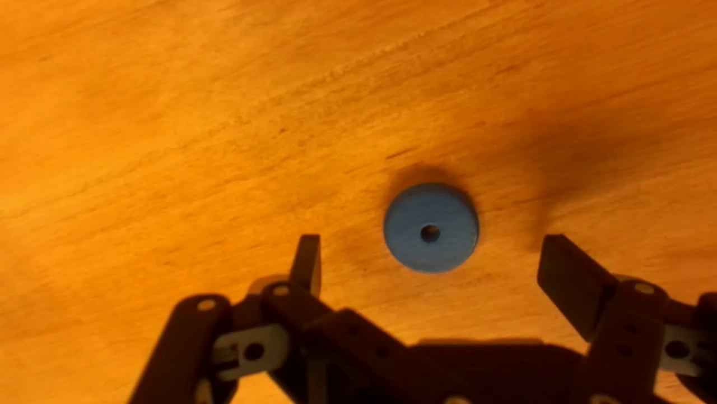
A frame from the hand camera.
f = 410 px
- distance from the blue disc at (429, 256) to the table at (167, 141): 4.8 inches
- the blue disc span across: 1.5 inches
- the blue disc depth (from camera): 6.6 inches
